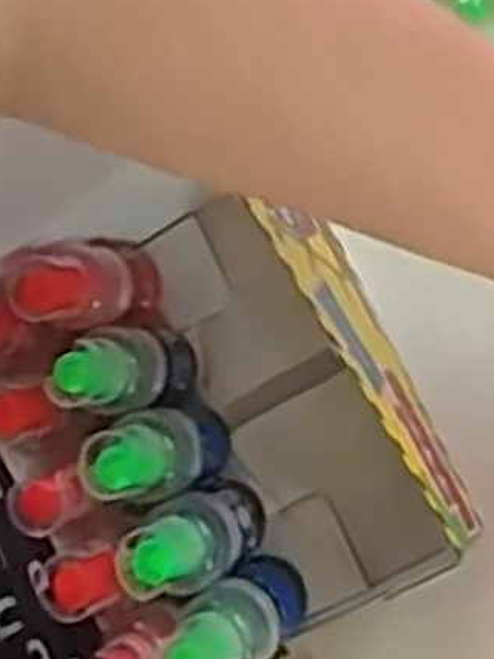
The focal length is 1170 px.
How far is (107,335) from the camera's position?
431 millimetres

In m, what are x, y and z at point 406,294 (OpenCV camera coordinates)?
(0.064, -0.015, 0.471)

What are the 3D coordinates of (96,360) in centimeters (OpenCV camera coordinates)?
(-5.2, 1.0, 41.6)

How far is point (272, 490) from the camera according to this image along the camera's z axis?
1.510 ft

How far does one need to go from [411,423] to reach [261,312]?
77 mm

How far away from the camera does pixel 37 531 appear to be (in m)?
0.416

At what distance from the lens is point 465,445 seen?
478 millimetres

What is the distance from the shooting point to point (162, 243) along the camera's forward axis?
0.479m

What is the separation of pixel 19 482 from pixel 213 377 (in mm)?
85

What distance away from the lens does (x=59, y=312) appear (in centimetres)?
41.9

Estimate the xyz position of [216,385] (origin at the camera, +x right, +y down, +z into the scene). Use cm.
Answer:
(-1.2, 2.1, 46.7)

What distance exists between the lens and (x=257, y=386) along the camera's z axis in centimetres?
46.1

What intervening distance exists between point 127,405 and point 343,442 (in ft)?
0.274

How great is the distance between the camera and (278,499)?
460 millimetres

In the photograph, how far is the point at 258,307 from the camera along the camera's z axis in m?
0.465
